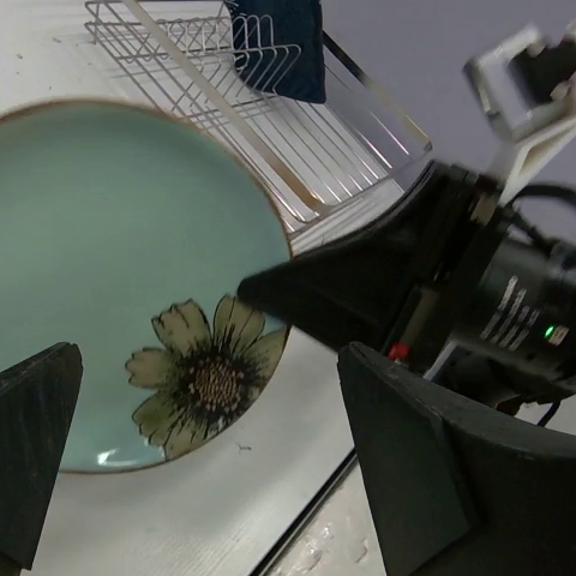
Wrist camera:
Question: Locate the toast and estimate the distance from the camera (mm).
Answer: no toast visible

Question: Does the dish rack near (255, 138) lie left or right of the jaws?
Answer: right

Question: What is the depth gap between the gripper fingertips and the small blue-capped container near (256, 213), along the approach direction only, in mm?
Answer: not visible

